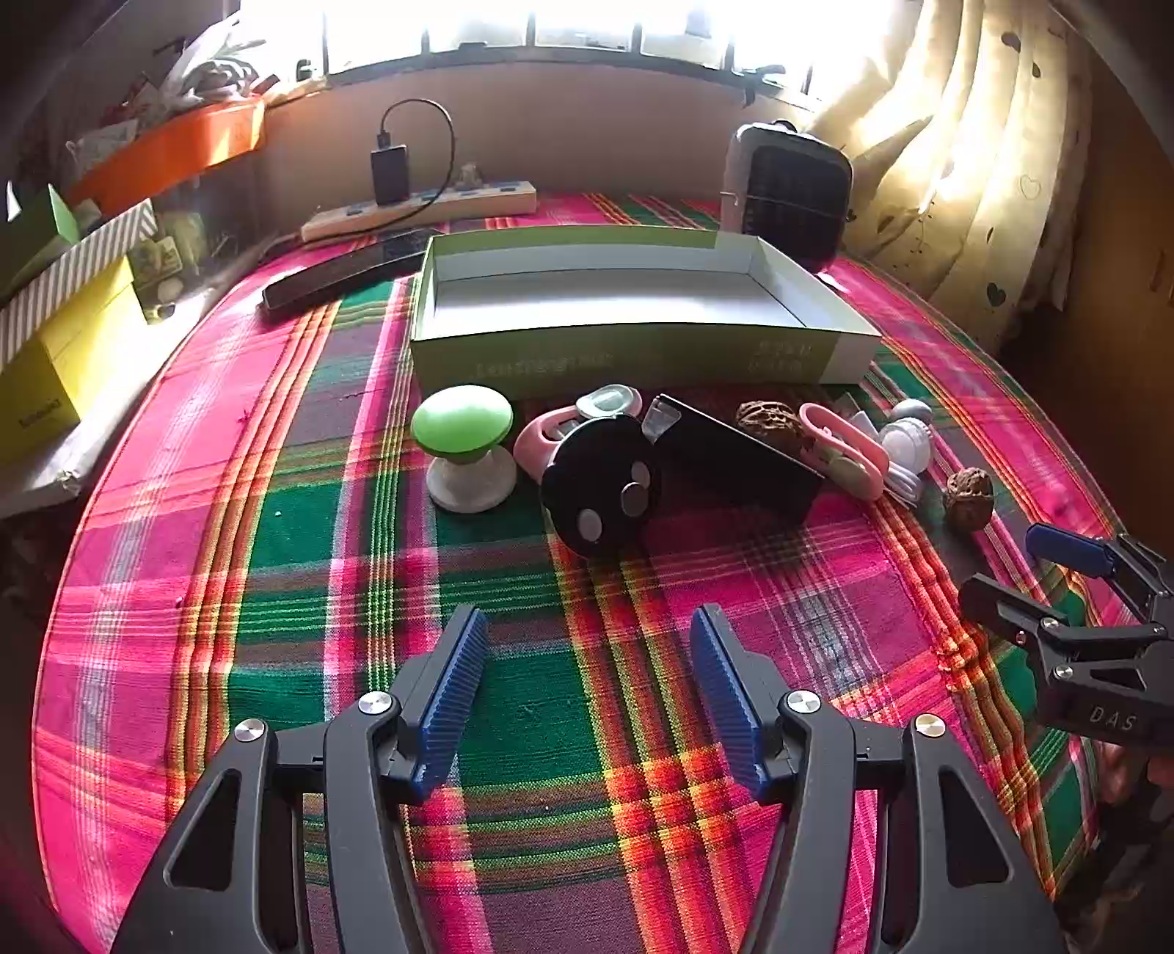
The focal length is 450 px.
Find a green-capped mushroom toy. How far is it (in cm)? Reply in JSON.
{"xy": [462, 425], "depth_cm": 13.5}
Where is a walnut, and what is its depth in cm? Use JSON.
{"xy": [968, 498], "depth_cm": 14.8}
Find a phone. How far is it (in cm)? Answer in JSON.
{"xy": [397, 256], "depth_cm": 28.6}
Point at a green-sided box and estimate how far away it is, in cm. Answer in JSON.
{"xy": [540, 310], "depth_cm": 24.5}
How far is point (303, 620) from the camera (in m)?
0.120
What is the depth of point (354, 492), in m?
0.154
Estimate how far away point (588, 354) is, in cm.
18.0
